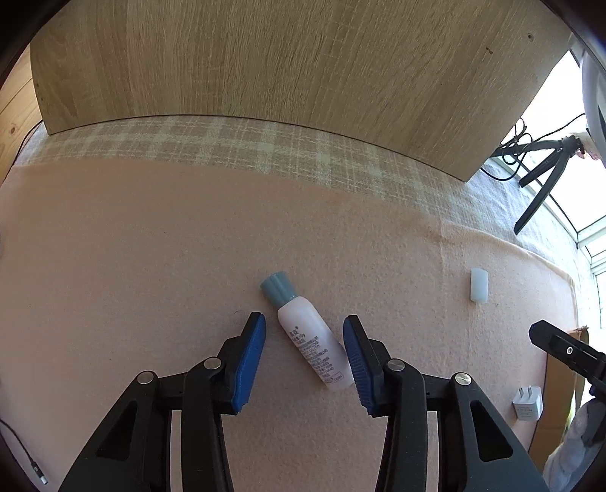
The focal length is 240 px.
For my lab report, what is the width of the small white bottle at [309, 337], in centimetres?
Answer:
About 2.1 cm, judging by the image.
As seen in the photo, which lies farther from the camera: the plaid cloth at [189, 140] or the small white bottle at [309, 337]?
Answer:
The plaid cloth is further away.
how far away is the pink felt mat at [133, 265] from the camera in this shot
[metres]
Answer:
The camera is 0.122 m from the pink felt mat at [133, 265].
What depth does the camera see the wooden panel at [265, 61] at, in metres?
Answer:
0.136 m from the camera.
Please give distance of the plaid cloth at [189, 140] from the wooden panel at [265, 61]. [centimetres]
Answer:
That's roughly 9.2 cm.
